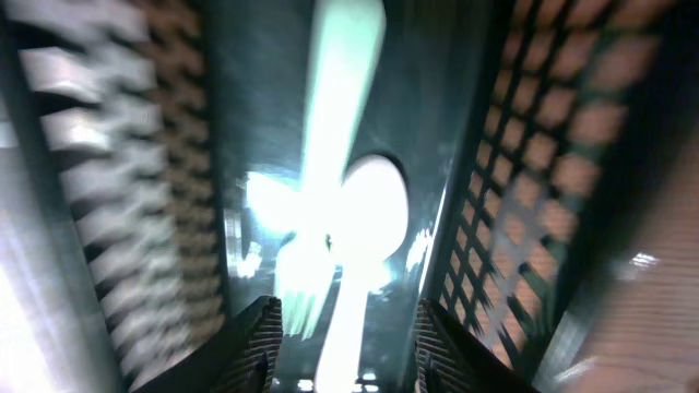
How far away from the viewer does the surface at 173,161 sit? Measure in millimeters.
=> 125 millimeters
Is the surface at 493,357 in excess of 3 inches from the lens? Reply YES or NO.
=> NO
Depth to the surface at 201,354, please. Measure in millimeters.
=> 61 millimeters
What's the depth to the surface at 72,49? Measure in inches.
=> 3.1 inches
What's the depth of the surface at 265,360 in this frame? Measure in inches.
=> 3.3 inches
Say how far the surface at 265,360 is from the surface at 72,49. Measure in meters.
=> 0.084 meters
